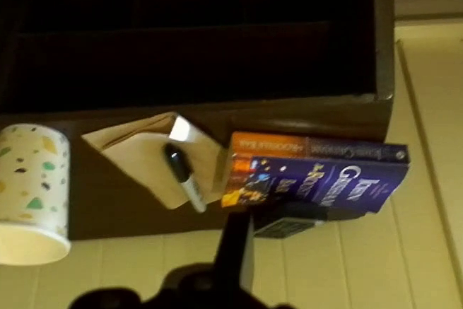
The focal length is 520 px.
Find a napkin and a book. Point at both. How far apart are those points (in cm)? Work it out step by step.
Napkin: pixel (130, 143), depth ≈ 50.3 cm
Book: pixel (338, 173), depth ≈ 54.4 cm
Offset across the image ≈ 20.7 cm
Depth offset = 54.4 - 50.3 = 4.1 cm
Distance = √(offset across the image² + depth offset²) = √(20.7² + 4.1²) = 21.1 cm
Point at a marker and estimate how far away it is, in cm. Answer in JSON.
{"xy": [177, 161], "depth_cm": 52.0}
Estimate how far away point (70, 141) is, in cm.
50.1
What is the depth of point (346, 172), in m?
0.542
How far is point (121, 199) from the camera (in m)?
0.610
